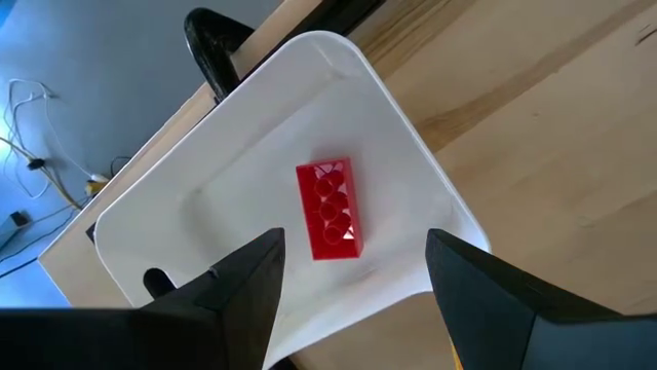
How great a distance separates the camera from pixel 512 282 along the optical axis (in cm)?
7.1

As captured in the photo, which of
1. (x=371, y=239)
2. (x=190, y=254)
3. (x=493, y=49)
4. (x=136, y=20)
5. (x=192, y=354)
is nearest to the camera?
(x=192, y=354)

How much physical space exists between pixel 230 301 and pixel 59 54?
1.737m

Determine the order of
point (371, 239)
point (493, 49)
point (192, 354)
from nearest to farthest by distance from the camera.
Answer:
point (192, 354) → point (493, 49) → point (371, 239)

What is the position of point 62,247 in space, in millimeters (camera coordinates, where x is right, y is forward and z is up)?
(-269, 329, -59)

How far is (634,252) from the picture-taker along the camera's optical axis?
19.4cm

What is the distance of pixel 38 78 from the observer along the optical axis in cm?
136.9

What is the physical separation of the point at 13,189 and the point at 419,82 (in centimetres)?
202.3

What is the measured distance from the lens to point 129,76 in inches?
48.63

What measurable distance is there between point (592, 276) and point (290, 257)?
20.1cm

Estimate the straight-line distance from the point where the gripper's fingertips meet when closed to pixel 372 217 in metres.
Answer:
0.125

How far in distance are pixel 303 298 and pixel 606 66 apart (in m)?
0.244

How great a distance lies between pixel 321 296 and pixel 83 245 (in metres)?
0.243

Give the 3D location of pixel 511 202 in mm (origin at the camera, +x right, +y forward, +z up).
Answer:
(113, 207, -9)

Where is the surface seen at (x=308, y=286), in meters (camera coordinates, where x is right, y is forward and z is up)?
(-0.018, 0.257, -0.076)

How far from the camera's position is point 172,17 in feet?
3.743

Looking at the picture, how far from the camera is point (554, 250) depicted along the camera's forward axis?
0.206 m

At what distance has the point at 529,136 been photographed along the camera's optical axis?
7.76 inches

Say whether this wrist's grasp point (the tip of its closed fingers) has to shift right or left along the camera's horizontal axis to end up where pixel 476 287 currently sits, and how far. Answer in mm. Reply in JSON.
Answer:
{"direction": "right", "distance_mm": 25}

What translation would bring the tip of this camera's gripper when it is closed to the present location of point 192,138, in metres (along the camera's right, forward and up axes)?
(-0.082, 0.063, 0.045)

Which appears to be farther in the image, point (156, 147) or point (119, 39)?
point (119, 39)

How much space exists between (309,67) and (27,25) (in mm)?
1770

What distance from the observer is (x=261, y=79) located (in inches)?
6.27

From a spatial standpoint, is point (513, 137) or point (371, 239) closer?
point (513, 137)

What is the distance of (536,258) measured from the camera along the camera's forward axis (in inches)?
8.25

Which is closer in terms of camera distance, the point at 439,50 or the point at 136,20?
the point at 439,50

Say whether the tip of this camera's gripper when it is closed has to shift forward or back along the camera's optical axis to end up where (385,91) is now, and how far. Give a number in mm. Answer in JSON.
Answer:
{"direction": "forward", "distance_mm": 30}
